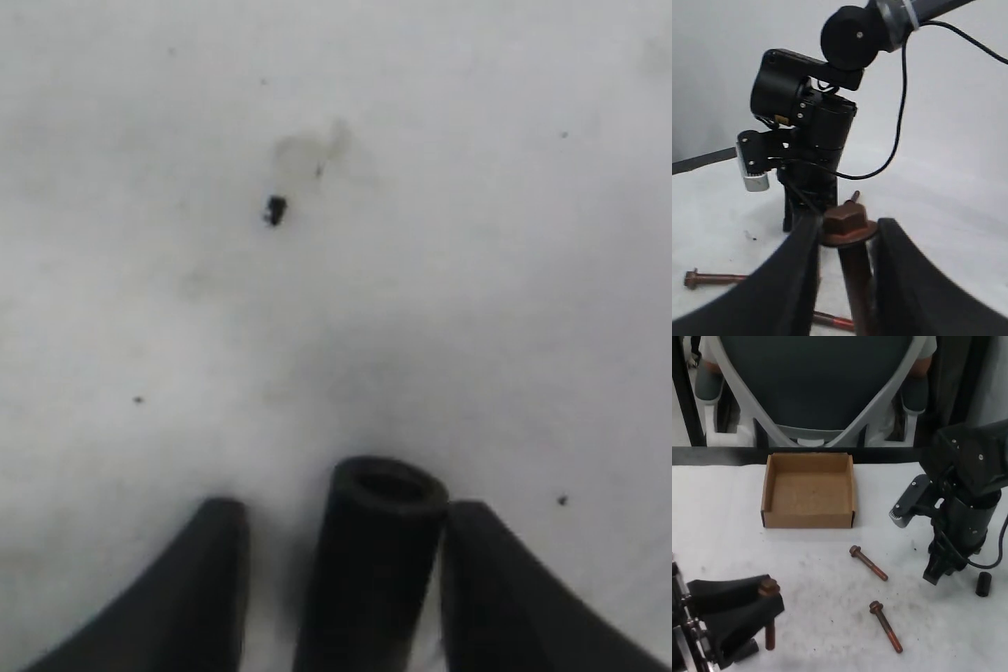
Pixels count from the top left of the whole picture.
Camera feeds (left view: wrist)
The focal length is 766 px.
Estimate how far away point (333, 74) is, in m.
0.110
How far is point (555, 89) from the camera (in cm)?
11.8
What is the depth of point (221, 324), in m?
0.117
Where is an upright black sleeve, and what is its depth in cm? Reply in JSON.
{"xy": [374, 579], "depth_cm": 11.3}
